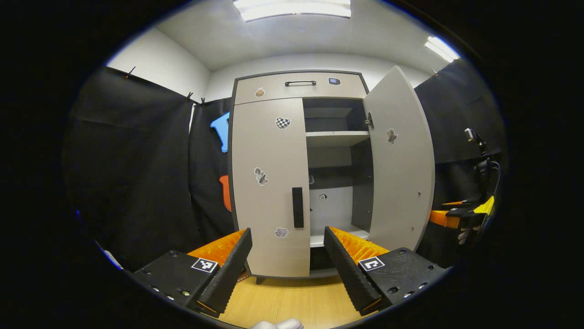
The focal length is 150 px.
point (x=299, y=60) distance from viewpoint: 86.0 centimeters
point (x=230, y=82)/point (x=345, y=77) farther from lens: point (x=230, y=82)
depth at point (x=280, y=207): 17.9 centimeters
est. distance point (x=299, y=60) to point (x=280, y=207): 122.2 centimeters
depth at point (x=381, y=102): 13.9 centimeters
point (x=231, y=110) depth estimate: 18.9 centimeters
